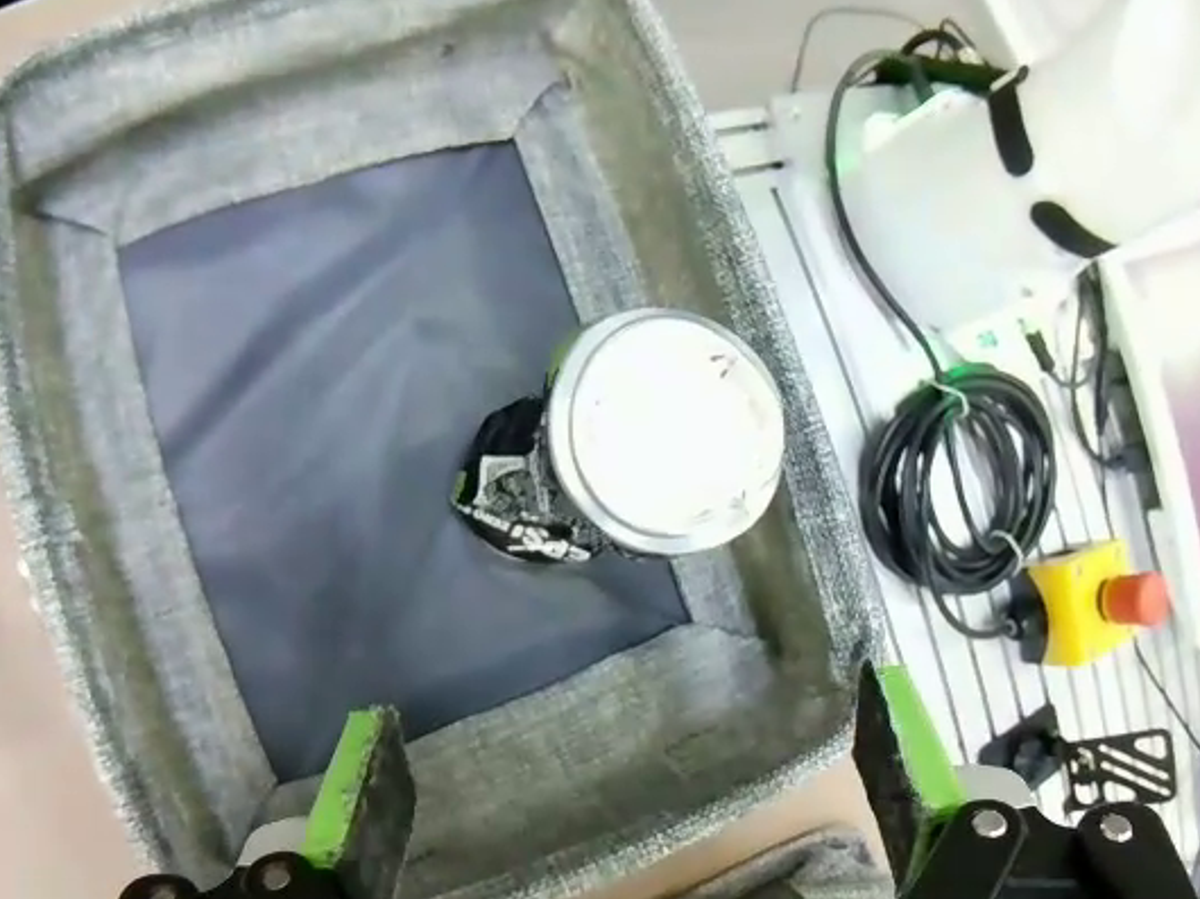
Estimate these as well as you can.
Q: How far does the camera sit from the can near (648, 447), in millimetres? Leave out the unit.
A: 178
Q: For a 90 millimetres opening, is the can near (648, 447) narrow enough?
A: yes
